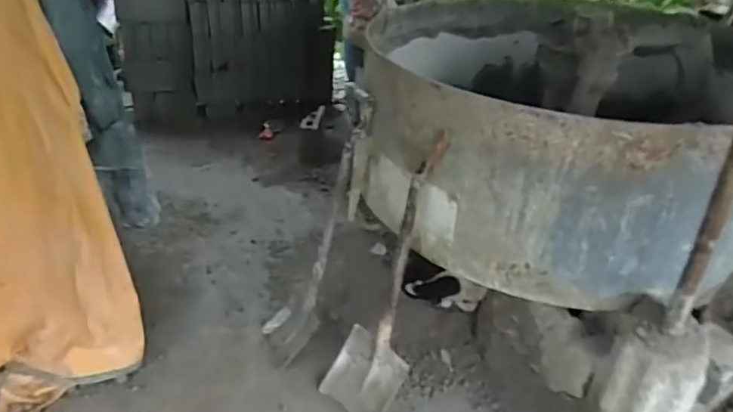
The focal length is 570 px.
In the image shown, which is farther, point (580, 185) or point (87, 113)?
point (87, 113)

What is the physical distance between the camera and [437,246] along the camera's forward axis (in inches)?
61.32

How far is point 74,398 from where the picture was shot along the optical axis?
1844 millimetres

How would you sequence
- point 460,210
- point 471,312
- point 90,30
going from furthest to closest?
point 471,312 → point 90,30 → point 460,210

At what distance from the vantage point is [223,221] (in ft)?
9.049

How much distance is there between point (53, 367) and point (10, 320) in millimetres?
230

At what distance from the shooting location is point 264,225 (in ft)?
8.817

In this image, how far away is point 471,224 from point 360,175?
470 mm

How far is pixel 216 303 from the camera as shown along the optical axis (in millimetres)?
2237

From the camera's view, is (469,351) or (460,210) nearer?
(460,210)

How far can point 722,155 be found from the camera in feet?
3.870

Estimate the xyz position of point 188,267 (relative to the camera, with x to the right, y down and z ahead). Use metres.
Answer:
(-0.776, 0.267, 2.477)

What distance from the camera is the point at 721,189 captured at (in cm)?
113.7

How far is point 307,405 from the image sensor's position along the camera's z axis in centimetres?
178.1

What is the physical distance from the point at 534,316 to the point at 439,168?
1.780 feet

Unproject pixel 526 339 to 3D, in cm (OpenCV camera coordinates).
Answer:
(47.1, 39.2, 167.8)

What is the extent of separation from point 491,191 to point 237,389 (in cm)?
104.1

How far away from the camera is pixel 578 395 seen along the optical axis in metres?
1.526

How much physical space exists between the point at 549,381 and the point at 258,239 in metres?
1.490

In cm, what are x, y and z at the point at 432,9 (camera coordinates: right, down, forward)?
(25.0, -74.3, 215.9)

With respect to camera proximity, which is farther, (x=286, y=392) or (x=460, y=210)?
(x=286, y=392)

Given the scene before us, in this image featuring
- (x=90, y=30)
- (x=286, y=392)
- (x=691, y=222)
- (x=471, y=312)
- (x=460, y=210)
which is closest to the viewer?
(x=691, y=222)

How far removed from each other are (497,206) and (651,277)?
1.377ft
